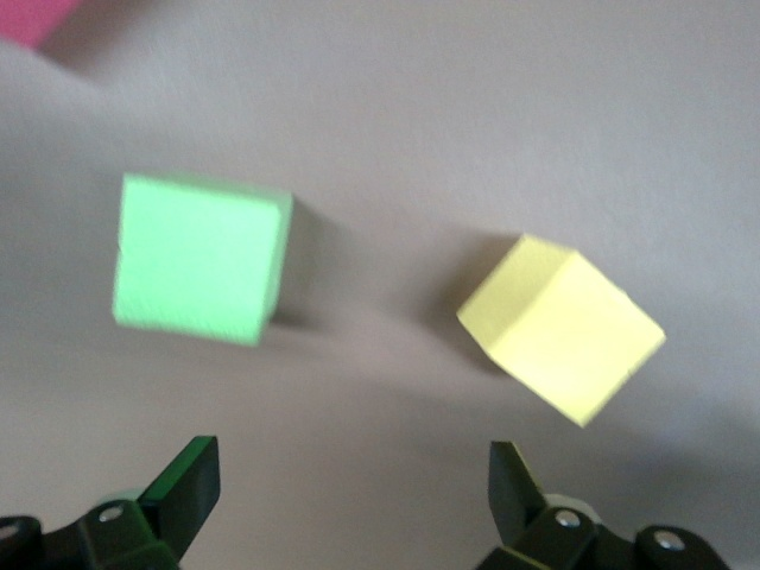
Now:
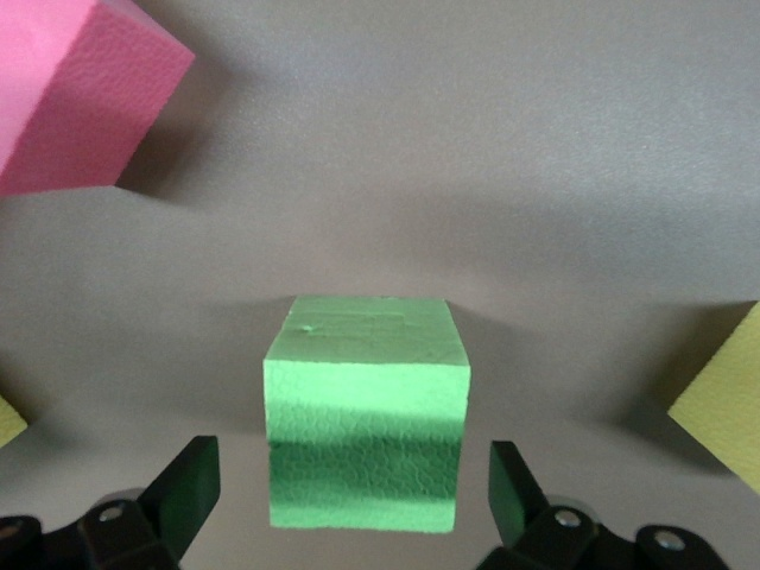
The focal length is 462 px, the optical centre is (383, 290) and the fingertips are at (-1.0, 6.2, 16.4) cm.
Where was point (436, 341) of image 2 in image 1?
[264, 196]
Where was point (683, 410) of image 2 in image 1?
[468, 316]
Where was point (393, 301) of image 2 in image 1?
[249, 183]
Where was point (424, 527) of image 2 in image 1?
[234, 337]
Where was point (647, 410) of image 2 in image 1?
[440, 312]
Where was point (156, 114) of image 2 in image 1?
out of view
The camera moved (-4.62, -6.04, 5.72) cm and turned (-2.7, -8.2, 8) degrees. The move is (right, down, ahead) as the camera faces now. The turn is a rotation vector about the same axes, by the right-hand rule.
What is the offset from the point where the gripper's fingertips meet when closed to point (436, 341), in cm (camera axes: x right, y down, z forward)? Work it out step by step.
In image 1: (264, 196)
Lens distortion: small
Without the rotation = (264, 196) rotated by (2.7, 8.2, -8) degrees = (318, 189)
Shift in y = 189 − 341 = -152 px
Pixels from centre = 189 − 290 = -101 px
Depth = (focal length × move down − pixels from centre × move ahead) / shift = (462 × (-6.04) − (-101) × 5.72) / (-152) = (-2790.48 − (-577.72)) / (-152) = -2212.76 / (-152) = 14.6 cm
Right of the camera = (x − centre x) × depth / focal length = (436 − 383) × 14.6 / 462 = 1.7 cm
Down from the camera = (y − centre y) × depth / focal length = (341 − 290) × 14.6 / 462 = 1.6 cm
Offset = (right, down, depth) − fingertips = (1.7, 1.6, 14.6) − (-1.0, 6.2, 16.4) = (2.7, -4.6, -1.8) cm
Between the fingers? no
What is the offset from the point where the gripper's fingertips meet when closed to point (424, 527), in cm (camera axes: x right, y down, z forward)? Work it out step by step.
In image 1: (234, 337)
Lens distortion: small
Without the rotation = (234, 337) rotated by (2.7, 8.2, -8) degrees = (311, 329)
Shift in y = 329 − 527 = -198 px
Pixels from centre = 329 − 290 = 39 px
Depth = (focal length × move down − pixels from centre × move ahead) / shift = (462 × (-6.04) − 39 × 5.72) / (-198) = (-2790.48 − 223.08) / (-198) = -3013.56 / (-198) = 15.2 cm
Right of the camera = (x − centre x) × depth / focal length = (424 − 383) × 15.2 / 462 = 1.3 cm
Down from the camera = (y − centre y) × depth / focal length = (527 − 290) × 15.2 / 462 = 7.8 cm
Offset = (right, down, depth) − fingertips = (1.3, 7.8, 15.2) − (-1.0, 6.2, 16.4) = (2.3, 1.6, -1.2) cm
Between the fingers? maybe
